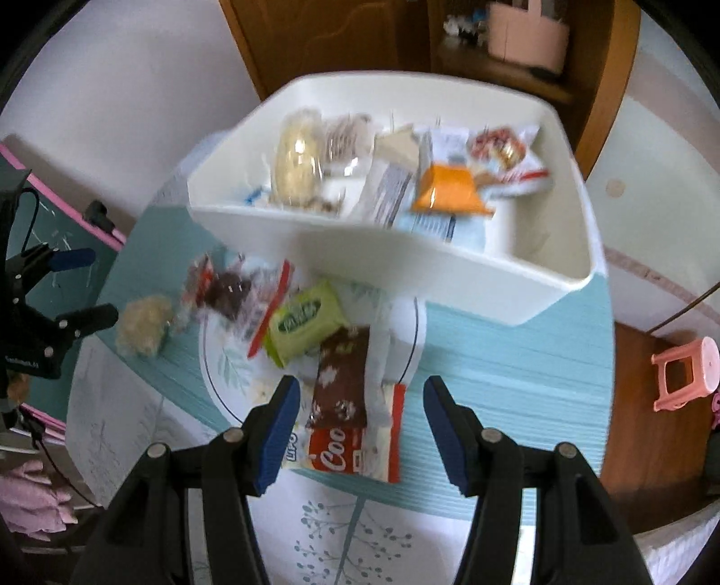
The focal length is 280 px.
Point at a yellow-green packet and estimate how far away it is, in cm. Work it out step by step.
Position in the image: (311, 315)
Opposite edges: (264, 346), (337, 300)
Span in the image = √((337 − 264)² + (346 − 300)²) = 86 px
Physical span ≈ 6.6 cm
Depth = focal length × physical span ÷ span in the image = 280 × 6.6 ÷ 86 = 21.5 cm
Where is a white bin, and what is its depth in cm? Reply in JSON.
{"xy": [536, 257], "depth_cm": 19.2}
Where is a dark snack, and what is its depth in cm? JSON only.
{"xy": [338, 397], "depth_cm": 15.8}
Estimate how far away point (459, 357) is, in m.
0.187
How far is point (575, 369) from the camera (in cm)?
16.6
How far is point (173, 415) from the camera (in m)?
0.199
